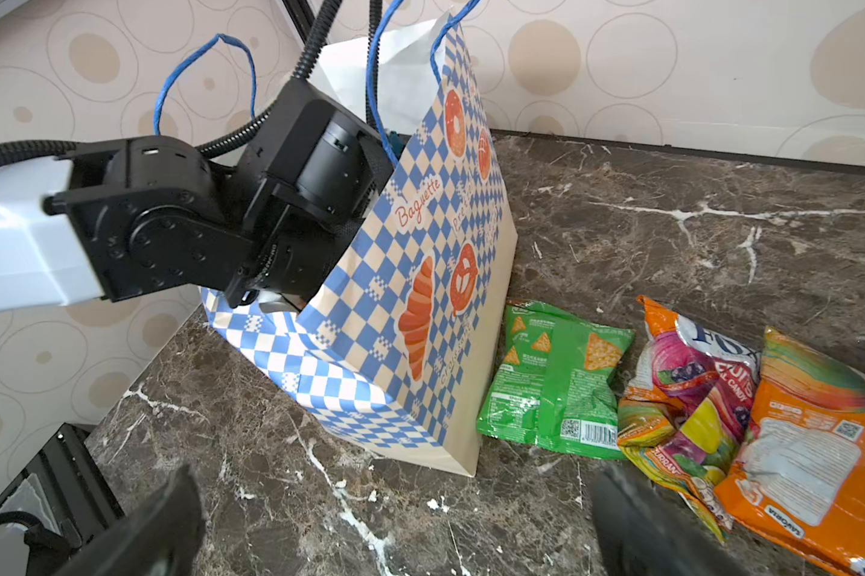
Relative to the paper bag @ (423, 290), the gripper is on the left.
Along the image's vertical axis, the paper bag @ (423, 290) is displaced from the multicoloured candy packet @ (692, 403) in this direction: up.
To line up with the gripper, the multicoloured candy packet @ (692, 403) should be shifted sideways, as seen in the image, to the left.
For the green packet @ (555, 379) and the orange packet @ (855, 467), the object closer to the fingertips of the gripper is the green packet.
